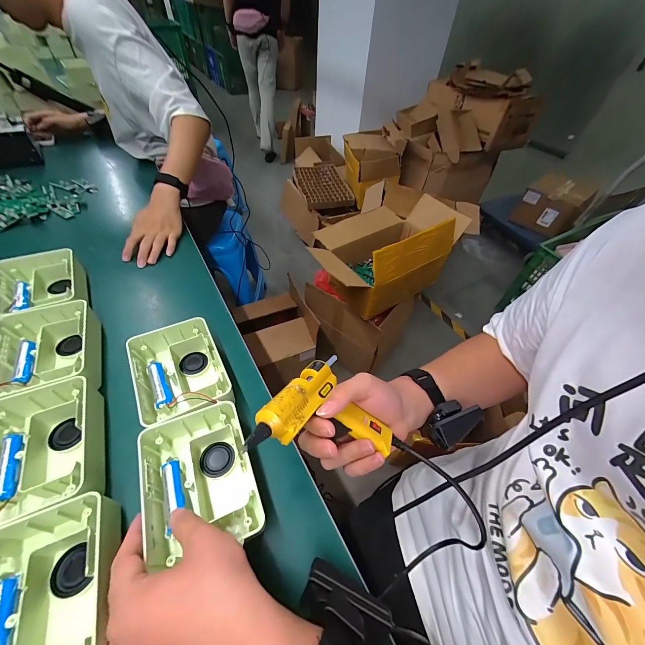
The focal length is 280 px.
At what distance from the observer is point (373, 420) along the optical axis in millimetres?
314

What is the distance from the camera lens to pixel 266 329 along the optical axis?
1008 mm

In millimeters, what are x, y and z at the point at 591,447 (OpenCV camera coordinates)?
(217, 101, 225)

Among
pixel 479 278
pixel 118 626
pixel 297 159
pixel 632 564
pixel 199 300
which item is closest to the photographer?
pixel 118 626

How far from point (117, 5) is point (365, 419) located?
99.9 centimetres

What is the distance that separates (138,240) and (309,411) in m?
0.529

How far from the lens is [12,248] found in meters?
0.557

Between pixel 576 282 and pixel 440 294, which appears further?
pixel 440 294

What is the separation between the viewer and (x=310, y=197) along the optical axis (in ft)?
5.252

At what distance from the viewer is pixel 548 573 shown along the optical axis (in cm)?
25.2

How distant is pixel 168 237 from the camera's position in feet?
1.913

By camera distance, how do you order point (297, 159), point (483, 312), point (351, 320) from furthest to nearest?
point (297, 159) > point (483, 312) > point (351, 320)

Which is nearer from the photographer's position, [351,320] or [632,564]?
[632,564]

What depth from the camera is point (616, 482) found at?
0.206 m

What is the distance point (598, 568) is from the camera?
0.220 metres

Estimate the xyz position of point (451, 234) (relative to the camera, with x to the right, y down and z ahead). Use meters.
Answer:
(0.415, -0.282, 0.897)

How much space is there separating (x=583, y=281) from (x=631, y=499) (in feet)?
0.543

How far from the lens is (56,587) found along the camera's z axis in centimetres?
25.4

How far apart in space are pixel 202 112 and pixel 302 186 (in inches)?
41.38

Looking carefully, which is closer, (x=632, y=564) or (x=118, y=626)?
(x=118, y=626)

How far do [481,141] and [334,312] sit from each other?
3.777ft

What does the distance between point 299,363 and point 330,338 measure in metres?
0.182

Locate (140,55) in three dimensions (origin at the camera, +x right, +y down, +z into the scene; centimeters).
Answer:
(-40.1, -58.9, 61.5)
